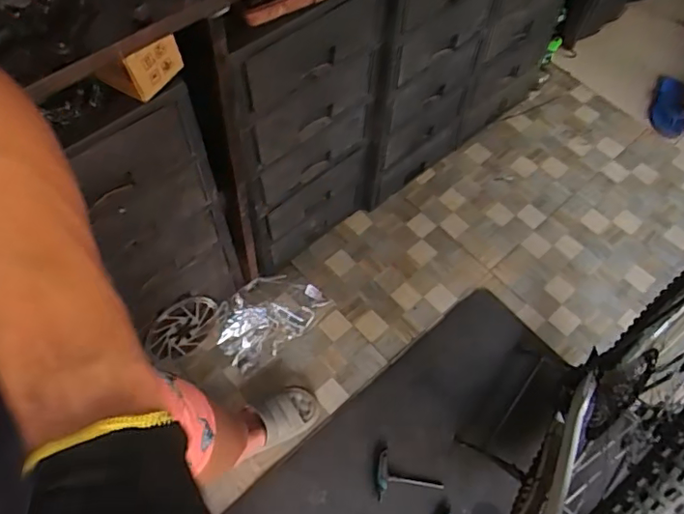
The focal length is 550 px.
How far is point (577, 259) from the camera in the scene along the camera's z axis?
1611 millimetres

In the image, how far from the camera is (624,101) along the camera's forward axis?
1.888 meters

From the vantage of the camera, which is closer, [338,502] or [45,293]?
[45,293]

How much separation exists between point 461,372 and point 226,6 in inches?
39.95

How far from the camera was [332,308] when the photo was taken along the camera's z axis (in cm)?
150.2

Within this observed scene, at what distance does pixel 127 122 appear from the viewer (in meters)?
0.835

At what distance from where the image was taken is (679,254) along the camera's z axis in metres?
1.600

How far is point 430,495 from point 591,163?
3.757 feet

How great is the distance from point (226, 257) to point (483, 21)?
0.867m

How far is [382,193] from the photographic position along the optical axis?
1.667m

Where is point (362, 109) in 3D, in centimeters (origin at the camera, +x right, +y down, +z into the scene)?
(4.8, -34.4, 128.9)

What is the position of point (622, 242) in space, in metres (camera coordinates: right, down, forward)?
(0.827, -0.044, 1.628)

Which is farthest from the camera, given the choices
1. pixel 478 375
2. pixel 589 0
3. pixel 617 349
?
pixel 589 0

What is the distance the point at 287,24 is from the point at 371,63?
0.908 ft

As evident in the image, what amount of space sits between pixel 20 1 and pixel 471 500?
1.254 m

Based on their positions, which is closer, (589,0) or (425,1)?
(425,1)

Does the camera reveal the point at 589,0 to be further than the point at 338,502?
Yes

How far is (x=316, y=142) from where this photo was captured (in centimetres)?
125.9

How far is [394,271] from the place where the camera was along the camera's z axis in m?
1.564

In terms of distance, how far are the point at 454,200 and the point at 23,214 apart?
5.013 feet

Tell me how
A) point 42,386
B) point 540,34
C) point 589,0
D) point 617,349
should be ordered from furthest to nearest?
1. point 589,0
2. point 540,34
3. point 617,349
4. point 42,386

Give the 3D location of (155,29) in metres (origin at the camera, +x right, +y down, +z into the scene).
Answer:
(-0.245, -0.299, 0.725)

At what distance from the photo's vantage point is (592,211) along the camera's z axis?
1.683 meters
